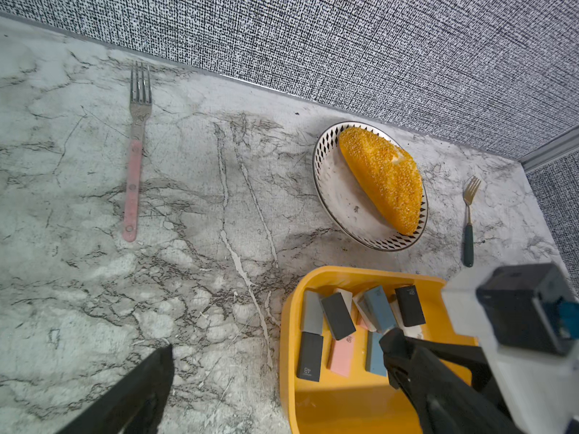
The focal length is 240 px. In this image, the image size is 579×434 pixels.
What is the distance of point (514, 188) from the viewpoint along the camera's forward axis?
1.906 feet

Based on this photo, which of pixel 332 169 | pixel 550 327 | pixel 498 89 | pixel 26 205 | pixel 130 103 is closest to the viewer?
pixel 550 327

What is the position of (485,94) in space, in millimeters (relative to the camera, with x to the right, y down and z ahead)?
(384, -225, 487)

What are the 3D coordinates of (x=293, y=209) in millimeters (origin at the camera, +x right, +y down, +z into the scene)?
(5, -10, 336)

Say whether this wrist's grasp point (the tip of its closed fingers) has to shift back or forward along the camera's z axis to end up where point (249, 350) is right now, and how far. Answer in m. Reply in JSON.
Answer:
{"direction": "forward", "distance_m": 0.161}

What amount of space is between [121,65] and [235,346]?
1.178ft

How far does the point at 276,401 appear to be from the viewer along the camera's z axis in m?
0.248

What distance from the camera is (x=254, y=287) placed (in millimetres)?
280

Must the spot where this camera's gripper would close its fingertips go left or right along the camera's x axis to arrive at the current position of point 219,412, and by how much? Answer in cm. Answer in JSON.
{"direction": "left", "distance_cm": 6.6}

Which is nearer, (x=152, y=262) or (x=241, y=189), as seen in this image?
(x=152, y=262)

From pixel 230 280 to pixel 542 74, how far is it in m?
0.649

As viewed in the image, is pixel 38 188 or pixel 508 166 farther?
pixel 508 166

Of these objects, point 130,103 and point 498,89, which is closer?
point 130,103

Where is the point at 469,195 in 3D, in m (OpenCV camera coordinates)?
(0.364, -0.041, 0.498)

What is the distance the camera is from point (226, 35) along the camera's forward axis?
35.4 cm

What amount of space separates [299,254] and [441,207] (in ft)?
1.007

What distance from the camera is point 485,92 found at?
0.483 meters

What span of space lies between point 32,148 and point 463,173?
0.689 m

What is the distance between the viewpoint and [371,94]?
1.504 ft

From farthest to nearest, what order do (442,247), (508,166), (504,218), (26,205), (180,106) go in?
1. (508,166)
2. (504,218)
3. (442,247)
4. (180,106)
5. (26,205)

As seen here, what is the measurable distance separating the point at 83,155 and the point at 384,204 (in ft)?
1.190

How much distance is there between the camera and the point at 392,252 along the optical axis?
37.3cm

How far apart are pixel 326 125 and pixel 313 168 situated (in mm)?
129

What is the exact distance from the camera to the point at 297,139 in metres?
0.383

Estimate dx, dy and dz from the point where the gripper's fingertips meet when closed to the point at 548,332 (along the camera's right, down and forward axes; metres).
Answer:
(0.111, -0.006, 0.009)

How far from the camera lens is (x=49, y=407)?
0.189 meters

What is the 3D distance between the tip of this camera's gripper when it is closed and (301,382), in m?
0.204
